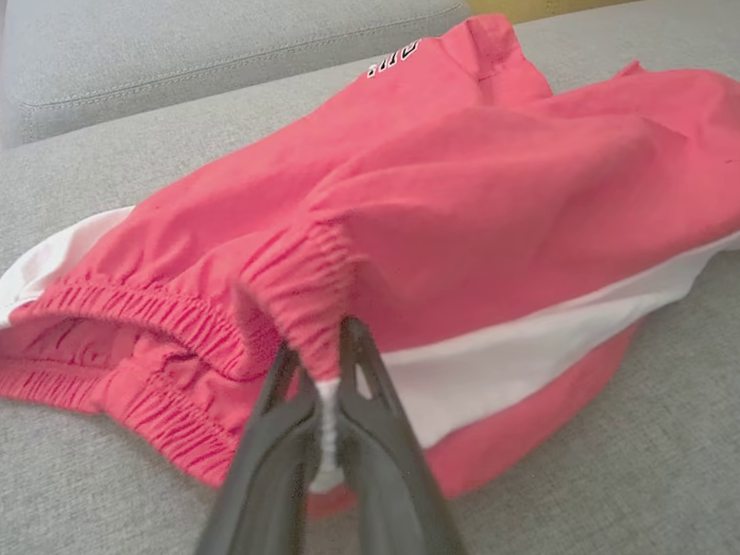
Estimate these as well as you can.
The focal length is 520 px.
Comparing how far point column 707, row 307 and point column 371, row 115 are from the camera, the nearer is point column 707, row 307.
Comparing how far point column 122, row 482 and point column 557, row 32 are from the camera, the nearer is point column 122, row 482.
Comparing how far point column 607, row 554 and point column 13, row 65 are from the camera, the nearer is point column 607, row 554.
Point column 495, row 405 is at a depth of 5.6 inches.
